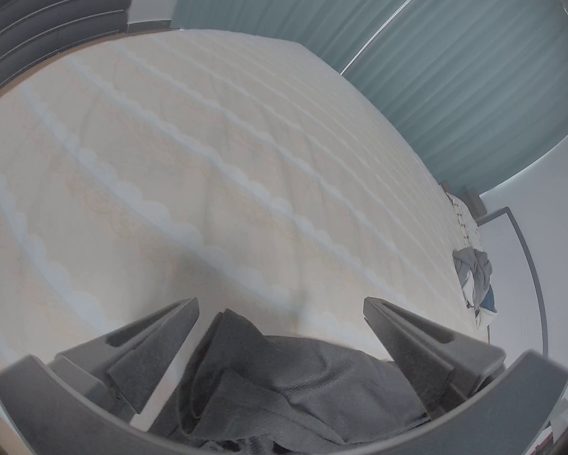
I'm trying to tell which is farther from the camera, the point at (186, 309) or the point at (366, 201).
point at (366, 201)
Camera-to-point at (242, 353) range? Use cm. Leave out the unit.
10.2
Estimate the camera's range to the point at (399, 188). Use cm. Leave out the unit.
40.9
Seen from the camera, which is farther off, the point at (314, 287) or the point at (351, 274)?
point at (351, 274)
